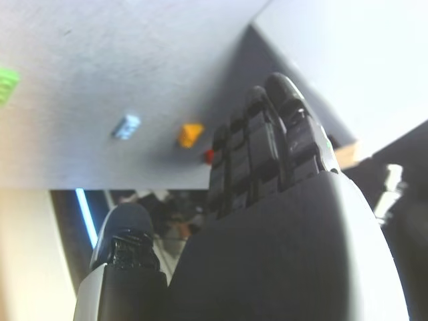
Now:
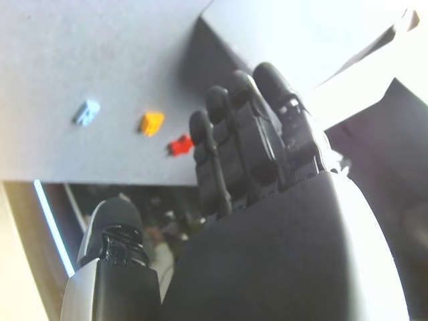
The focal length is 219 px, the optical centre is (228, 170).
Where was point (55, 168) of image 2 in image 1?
[93, 177]
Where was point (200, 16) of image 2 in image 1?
[251, 22]
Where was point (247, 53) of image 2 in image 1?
[309, 69]
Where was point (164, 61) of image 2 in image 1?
[208, 73]
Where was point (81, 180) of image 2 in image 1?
[118, 187]
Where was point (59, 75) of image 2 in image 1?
[99, 91]
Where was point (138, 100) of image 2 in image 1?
[178, 113]
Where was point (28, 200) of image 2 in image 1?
[67, 198]
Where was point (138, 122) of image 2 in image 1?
[176, 134]
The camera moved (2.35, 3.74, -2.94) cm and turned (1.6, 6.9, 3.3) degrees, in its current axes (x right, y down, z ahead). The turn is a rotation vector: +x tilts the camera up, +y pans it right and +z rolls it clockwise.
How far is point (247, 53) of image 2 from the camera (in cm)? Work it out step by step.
Same point in image 1: (309, 69)
Lens distortion: small
Corrected for the turn = (309, 69) rotated by (-1.6, -6.9, -3.3) degrees = (274, 76)
Disparity in x = 274 − 247 = 27 px
Pixels from centre = 274 − 228 = 46 px
Depth = (focal length × move right − pixels from centre × move ahead) / disparity = (219 × 2.35 − 46 × (-2.94)) / 27 = (514.65 − (-135.24)) / 27 = 649.89 / 27 = 24.1 cm
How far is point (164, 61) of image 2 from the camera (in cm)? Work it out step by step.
Same point in image 1: (208, 73)
Lens distortion: small
Corrected for the turn = (208, 73) rotated by (-1.6, -6.9, -3.3) degrees = (176, 80)
Disparity in y = 80 − 61 = 19 px
Pixels from centre = 80 − 170 = -90 px
Depth = (focal length × move down − pixels from centre × move ahead) / disparity = (219 × 3.74 − (-90) × (-2.94)) / 19 = (819.06 − 264.6) / 19 = 554.46 / 19 = 29.2 cm
